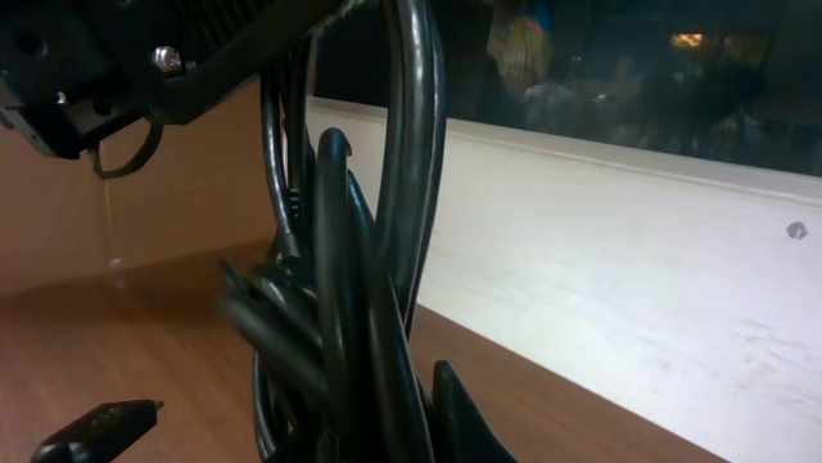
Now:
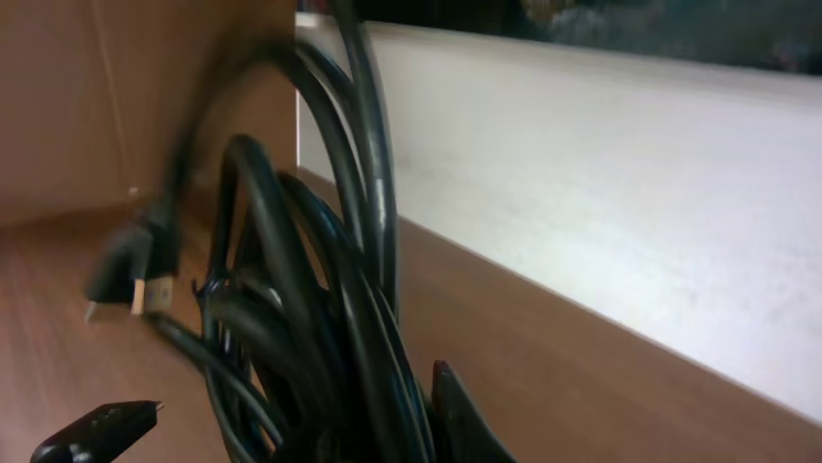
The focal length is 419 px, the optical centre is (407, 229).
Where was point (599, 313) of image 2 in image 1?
[578, 383]
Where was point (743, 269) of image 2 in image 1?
[709, 340]
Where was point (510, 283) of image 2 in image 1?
[491, 353]
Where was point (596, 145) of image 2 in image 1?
[566, 222]
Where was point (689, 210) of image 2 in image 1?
[655, 283]
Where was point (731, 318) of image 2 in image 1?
[703, 389]
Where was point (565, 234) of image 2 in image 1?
[542, 305]
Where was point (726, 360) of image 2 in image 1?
[703, 432]
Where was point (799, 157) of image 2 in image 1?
[746, 237]
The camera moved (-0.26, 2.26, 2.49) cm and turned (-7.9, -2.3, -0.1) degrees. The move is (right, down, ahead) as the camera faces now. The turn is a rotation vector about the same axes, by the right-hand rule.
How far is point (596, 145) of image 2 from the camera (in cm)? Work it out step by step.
Same point in image 1: (566, 222)
Lens distortion: small
With the camera's turn undone = (566, 222) rotated by (7.9, 2.3, 0.1) degrees = (588, 163)
Shift in y = 163 − 145 = 18 px
Pixels from centre = 163 − 229 = -66 px
Depth = (focal length × move down − pixels from centre × move ahead) ÷ shift = (419 × 2.26 − (-66) × 2.49) ÷ 18 = (946.94 − (-164.34)) ÷ 18 = 1111.28 ÷ 18 = 61.7 cm
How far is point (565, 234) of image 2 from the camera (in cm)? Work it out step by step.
Same point in image 1: (542, 305)
Lens distortion: small
With the camera's turn undone = (542, 305) rotated by (7.9, 2.3, 0.1) degrees = (559, 247)
Shift in y = 247 − 234 = 13 px
Pixels from centre = 247 − 229 = 18 px
Depth = (focal length × move down − pixels from centre × move ahead) ÷ shift = (419 × 2.26 − 18 × 2.49) ÷ 13 = (946.94 − 44.82) ÷ 13 = 902.12 ÷ 13 = 69.4 cm
